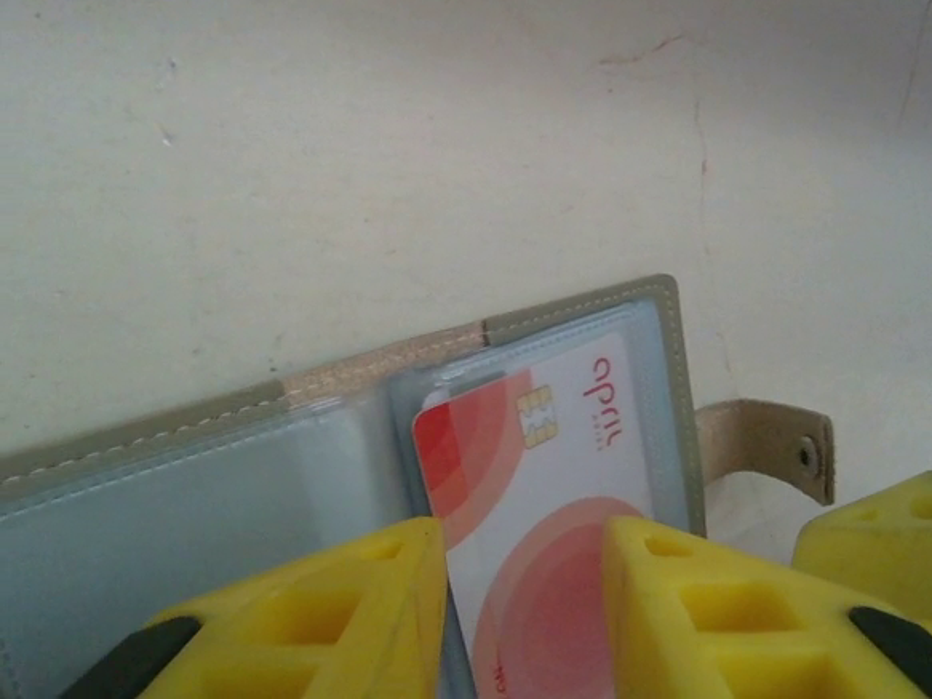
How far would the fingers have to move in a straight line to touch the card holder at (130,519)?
59 mm

